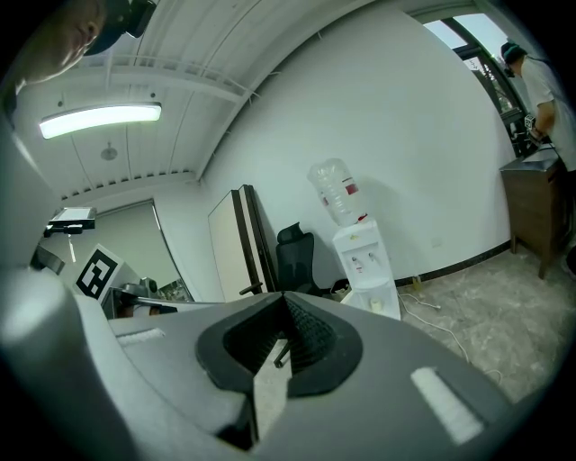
i need the depth for pixel <375, 192>
A: 0.98 meters
B: 1.53 meters
A
How far off is pixel <195, 290> from whoever took this picture?
A: 0.25 meters
B: 0.50 meters
C: 1.00 meters
D: 1.98 meters
D
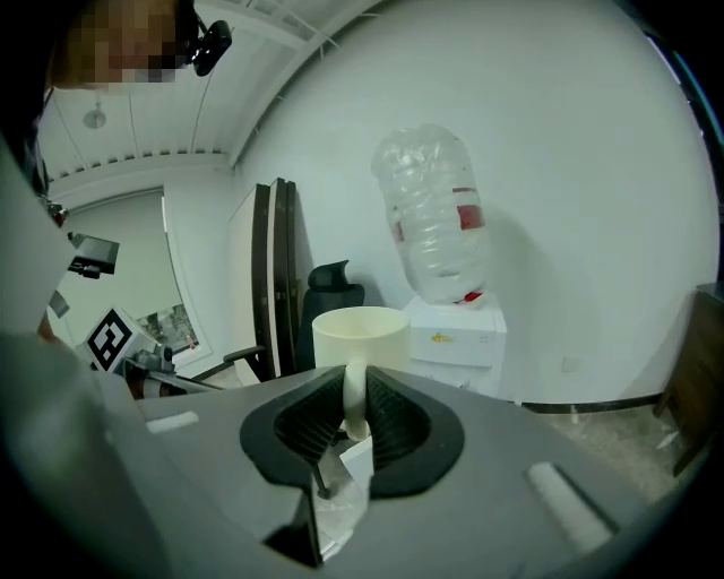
i need the depth for pixel <295, 219>
A: 2.78 meters
B: 0.59 meters
C: 0.28 meters
D: 1.28 meters
D
How far off is pixel <224, 284> from whoever took this picture?
A: 1.28 meters
B: 1.86 meters
B
